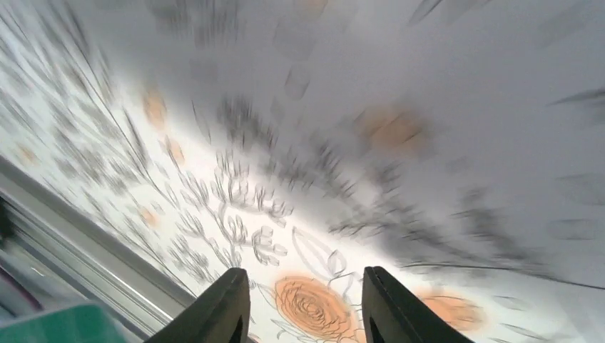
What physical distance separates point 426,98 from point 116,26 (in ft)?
0.35

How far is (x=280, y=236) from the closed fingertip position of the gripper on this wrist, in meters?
0.03

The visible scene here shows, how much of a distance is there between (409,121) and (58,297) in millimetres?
380

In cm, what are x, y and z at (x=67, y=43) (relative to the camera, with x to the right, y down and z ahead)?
(-9.5, -5.2, 12.1)

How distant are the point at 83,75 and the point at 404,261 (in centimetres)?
14.6

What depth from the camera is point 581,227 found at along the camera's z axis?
0.07 metres

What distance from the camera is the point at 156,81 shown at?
0.11m

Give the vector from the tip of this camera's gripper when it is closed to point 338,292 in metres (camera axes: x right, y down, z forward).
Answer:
(0.012, 0.014, 0.028)

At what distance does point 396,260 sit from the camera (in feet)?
0.34

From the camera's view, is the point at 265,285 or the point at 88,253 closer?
the point at 265,285

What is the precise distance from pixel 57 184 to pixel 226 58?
16.6cm

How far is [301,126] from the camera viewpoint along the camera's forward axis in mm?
93

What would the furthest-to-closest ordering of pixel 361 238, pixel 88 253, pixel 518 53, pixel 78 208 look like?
pixel 88 253 > pixel 78 208 > pixel 361 238 > pixel 518 53

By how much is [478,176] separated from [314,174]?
47 millimetres

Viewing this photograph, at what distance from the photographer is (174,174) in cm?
13.2

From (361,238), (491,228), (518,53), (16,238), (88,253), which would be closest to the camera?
(518,53)

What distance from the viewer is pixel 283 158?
102 mm

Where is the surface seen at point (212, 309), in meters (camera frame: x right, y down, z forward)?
(-0.020, 0.030, 0.067)

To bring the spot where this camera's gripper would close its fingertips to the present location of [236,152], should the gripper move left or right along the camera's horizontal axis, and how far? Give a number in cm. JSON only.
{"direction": "left", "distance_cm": 2.6}

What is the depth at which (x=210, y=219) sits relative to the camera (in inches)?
5.38

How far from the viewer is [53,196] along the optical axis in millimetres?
203

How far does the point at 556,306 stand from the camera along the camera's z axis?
86mm

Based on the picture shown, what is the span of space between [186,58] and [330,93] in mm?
51

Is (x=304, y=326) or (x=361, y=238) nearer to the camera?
(x=361, y=238)

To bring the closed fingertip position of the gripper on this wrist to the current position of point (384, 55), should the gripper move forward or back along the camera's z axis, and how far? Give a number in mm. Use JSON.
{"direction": "back", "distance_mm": 22}

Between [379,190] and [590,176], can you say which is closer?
[590,176]

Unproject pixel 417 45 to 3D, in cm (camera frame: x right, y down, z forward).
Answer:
(2.6, -2.9, 7.0)
